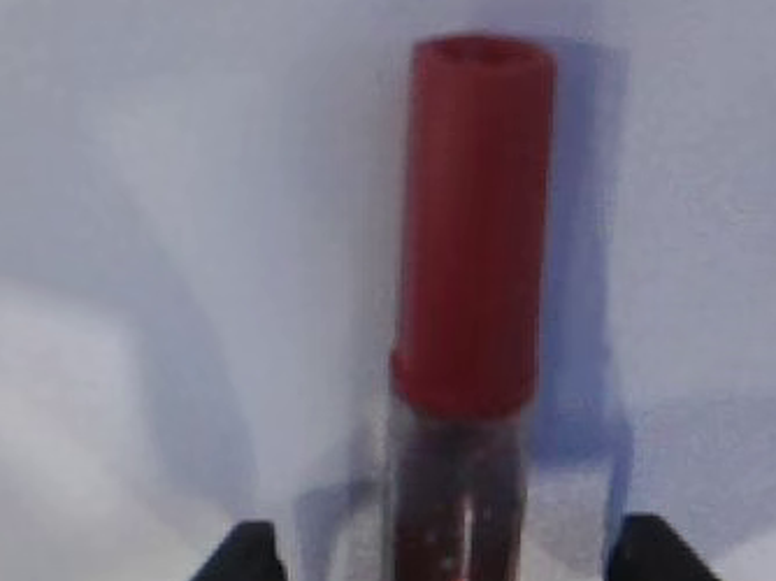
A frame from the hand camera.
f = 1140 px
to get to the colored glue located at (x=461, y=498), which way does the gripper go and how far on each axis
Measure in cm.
right by 0.2 cm / up by 1.1 cm / back by 0.6 cm
